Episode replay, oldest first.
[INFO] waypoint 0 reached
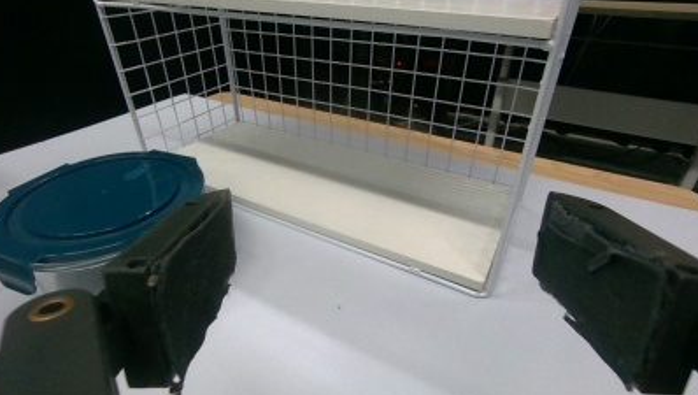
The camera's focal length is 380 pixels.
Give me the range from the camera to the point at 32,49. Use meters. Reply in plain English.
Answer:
Looks like 0.733 m.
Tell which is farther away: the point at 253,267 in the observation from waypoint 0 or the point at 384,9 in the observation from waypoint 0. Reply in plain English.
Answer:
It would be the point at 253,267 in the observation from waypoint 0.
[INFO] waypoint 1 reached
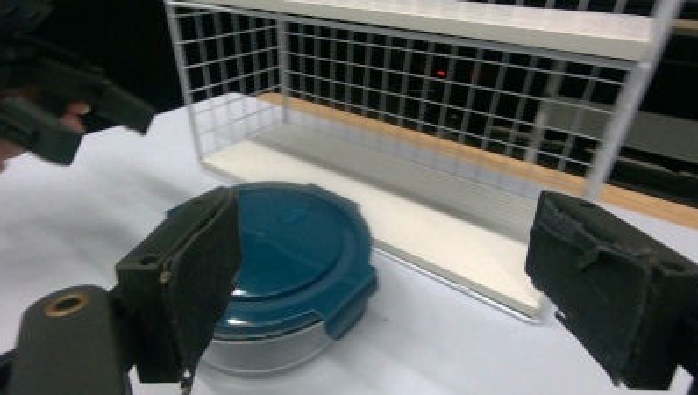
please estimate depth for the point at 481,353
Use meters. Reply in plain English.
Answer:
0.264 m, roughly.
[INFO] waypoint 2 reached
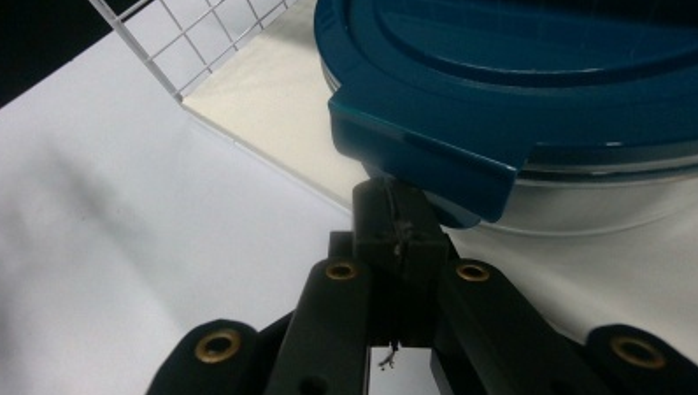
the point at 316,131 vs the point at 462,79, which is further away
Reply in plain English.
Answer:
The point at 316,131, by depth.
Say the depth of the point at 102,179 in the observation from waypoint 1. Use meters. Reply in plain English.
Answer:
It's roughly 0.438 m from the lens.
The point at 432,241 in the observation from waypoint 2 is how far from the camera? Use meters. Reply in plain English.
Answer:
Depth: 0.076 m.
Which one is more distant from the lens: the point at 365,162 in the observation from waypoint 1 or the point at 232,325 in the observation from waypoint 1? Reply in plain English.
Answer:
Looks like the point at 365,162 in the observation from waypoint 1.
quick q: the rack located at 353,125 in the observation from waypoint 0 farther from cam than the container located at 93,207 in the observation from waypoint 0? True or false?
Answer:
true
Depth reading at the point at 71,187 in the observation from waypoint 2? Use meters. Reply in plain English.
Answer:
About 0.249 m.
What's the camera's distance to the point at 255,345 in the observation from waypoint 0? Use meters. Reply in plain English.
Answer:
The point at 255,345 in the observation from waypoint 0 sits about 0.262 m away.
